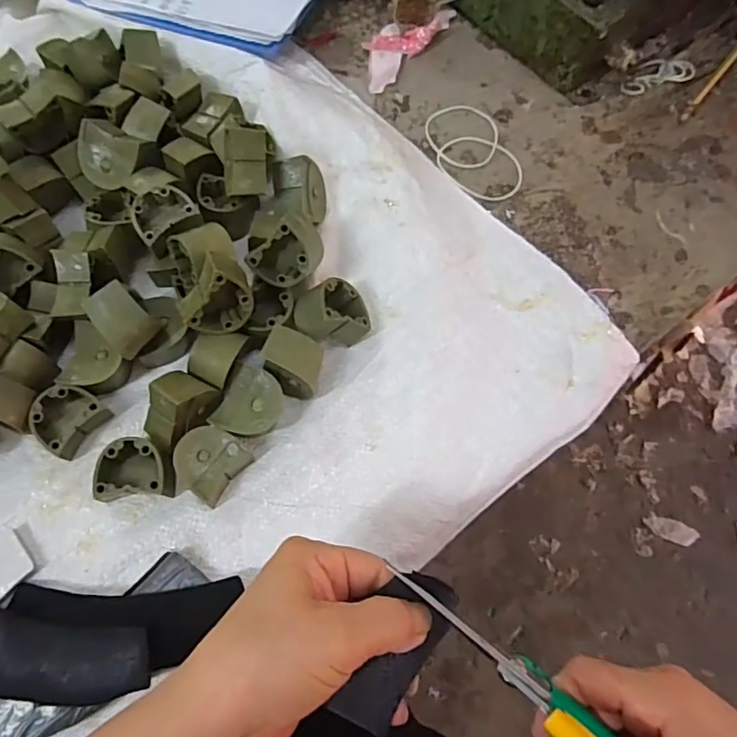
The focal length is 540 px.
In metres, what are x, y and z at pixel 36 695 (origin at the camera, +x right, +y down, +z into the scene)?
(-0.191, 0.187, 0.292)

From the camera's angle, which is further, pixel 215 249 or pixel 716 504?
pixel 716 504

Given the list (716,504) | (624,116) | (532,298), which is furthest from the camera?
(716,504)

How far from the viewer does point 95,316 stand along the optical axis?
334 mm

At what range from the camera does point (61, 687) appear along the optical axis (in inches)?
11.55

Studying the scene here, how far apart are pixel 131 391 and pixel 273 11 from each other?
1.189 feet

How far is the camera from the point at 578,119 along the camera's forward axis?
1.693 feet

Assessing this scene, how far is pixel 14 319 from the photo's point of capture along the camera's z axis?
33.9 centimetres

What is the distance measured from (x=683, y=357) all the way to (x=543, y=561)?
0.541 metres

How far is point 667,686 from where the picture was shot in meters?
0.266

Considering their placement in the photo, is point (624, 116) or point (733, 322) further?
point (733, 322)

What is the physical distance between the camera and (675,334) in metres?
0.861

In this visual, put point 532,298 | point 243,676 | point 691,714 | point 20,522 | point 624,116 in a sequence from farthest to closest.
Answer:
point 624,116 → point 532,298 → point 20,522 → point 691,714 → point 243,676

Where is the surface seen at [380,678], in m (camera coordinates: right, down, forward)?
(0.005, 0.146, 0.256)

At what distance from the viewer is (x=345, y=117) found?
1.542 ft

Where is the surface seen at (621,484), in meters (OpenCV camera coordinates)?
(0.492, 0.229, 1.114)

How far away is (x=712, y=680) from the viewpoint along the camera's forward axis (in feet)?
3.340

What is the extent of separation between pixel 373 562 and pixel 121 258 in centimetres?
28.8

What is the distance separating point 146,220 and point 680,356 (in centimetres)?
117.3

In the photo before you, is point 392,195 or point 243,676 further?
point 392,195

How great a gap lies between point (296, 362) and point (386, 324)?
0.280 feet

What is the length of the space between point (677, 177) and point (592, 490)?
0.743 meters

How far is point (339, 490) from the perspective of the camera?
37.0cm
